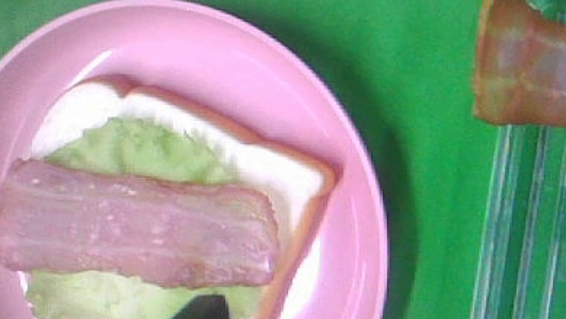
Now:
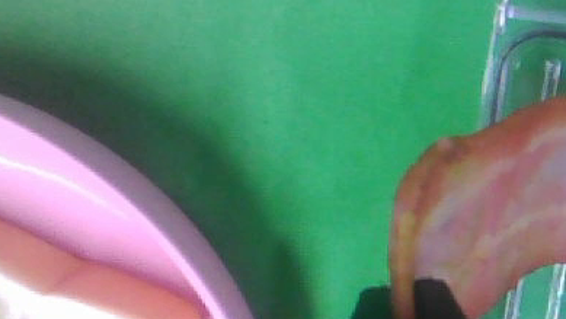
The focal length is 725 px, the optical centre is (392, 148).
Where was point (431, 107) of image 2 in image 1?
hidden
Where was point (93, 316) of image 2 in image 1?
[275, 159]
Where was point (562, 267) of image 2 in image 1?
out of view
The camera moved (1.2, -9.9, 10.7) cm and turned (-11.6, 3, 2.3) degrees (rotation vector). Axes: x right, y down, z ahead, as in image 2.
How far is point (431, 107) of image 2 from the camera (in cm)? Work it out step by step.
Match in image 1: hidden, so can't triangulate
Depth by eye ≈ 19.6 cm
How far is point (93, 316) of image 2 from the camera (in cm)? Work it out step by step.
Match in image 1: (275, 159)
Lens distortion: small
Corrected for the turn = (275, 159) rotated by (11.6, -3, -2.3) degrees = (231, 16)
Parallax in y = 16 − 316 = -300 px
Pixels from centre = 16 − 148 = -132 px
Depth = (focal length × move down − pixels from centre × move ahead) / parallax = (725 × (-9.9) − (-132) × 10.7) / (-300) = (-7177.5 − (-1412.4)) / (-300) = -5765.1 / (-300) = 19.2 cm
